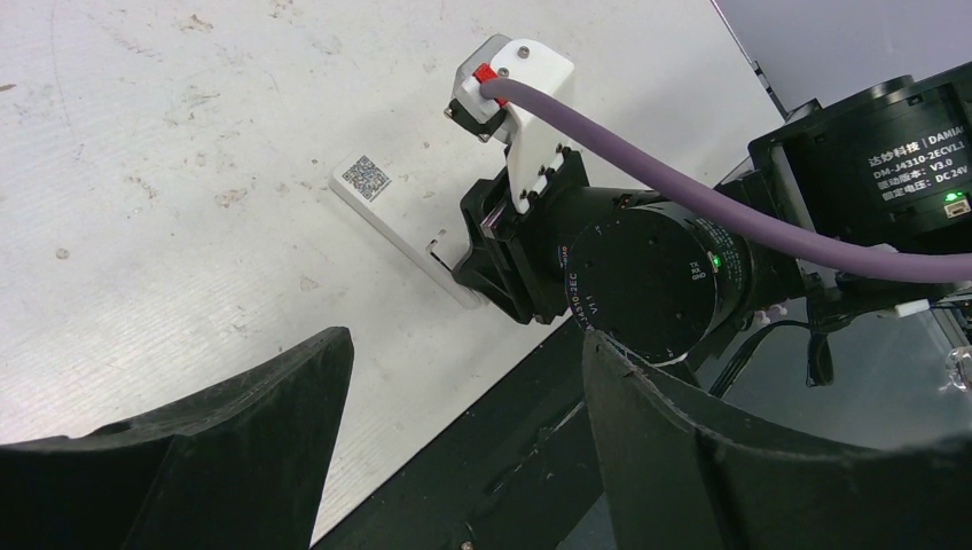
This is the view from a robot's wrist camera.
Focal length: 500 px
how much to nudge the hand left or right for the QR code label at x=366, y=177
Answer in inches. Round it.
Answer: Roughly 3 in to the left.
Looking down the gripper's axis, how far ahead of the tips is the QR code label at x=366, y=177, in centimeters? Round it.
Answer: Approximately 21 cm.
